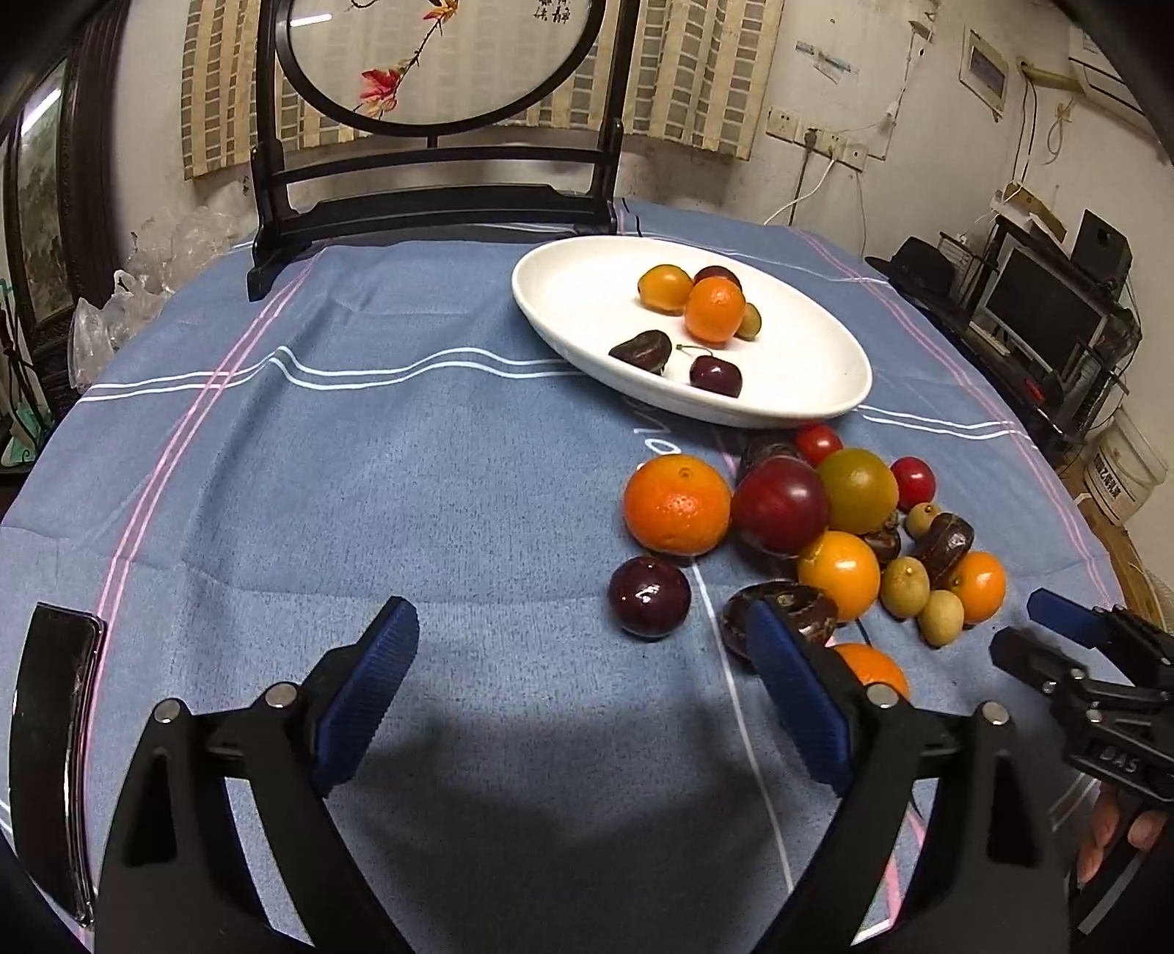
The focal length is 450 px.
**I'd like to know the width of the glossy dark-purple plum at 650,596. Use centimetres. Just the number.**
2.7

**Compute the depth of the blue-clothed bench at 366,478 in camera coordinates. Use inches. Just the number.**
7.3

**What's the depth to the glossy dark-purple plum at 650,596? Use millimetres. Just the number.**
142

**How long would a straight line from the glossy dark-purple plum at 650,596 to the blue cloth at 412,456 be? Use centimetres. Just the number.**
12.4

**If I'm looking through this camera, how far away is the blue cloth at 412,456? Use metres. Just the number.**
0.197

